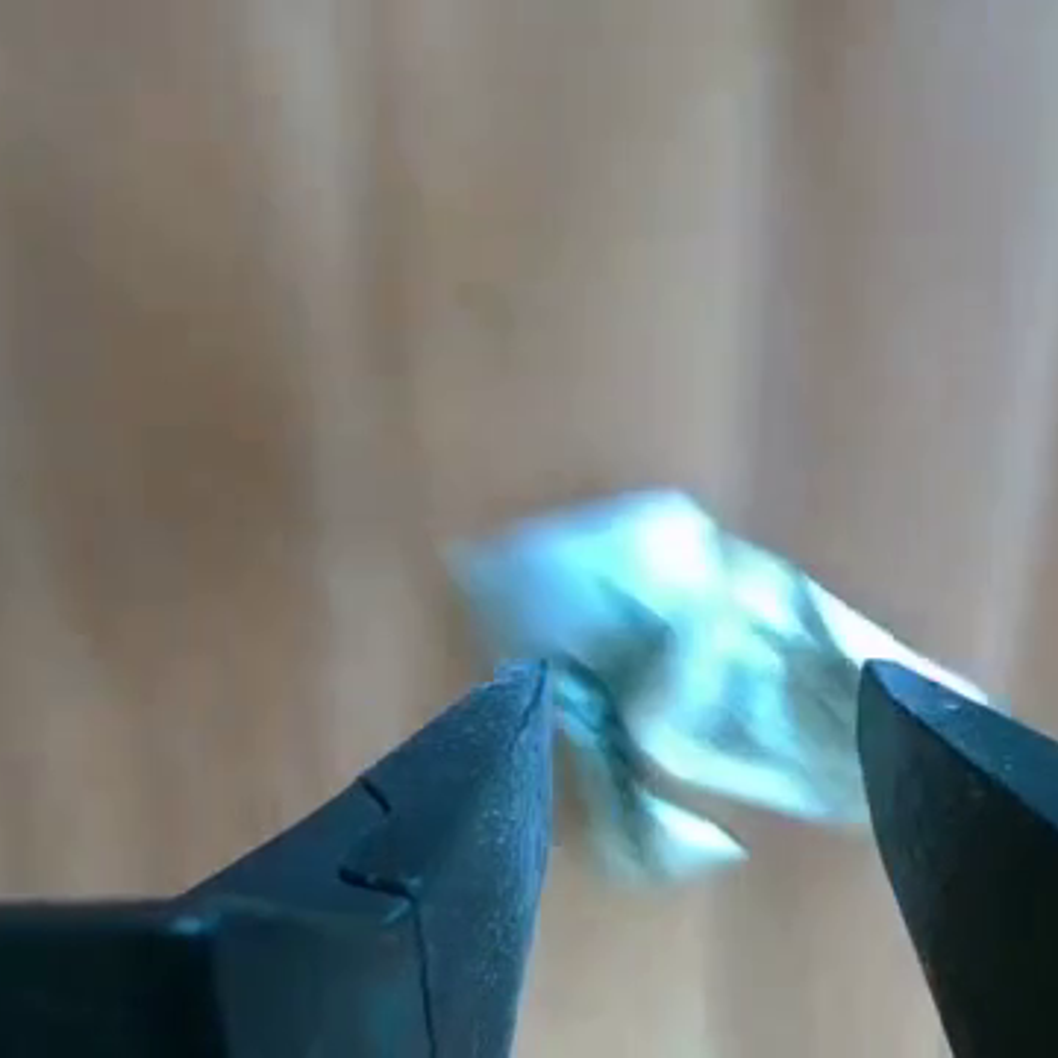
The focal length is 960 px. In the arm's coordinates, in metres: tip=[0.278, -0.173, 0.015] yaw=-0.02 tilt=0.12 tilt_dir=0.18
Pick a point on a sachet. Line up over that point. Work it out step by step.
Sachet: at (697, 692)
Going straight down, the gripper lands at: (679, 607)
Gap right in the picture ≈ 0.002 m
Gap up in the picture ≈ -0.013 m
Picture right, in the arm's axes = (cos(yaw), sin(yaw)) = (cos(-0.02), sin(-0.02)) = (1.000, -0.020)
Picture up, in the arm's axes = (-sin(yaw), cos(yaw)) = (0.020, 1.000)
Move = gap right × picture right + gap up × picture up = 0.002 × (1.000, -0.020) + (-0.013) × (0.020, 1.000) = (0.002, -0.013) m
Goal = tip + move = (0.278, -0.173) + (0.002, -0.013) = (0.280, -0.186) m
Length of the move = √(0.002² + (-0.013)²) = 0.013 m
Lined up to begin with (within 0.02 m)? 0.013 < 0.02, so yes
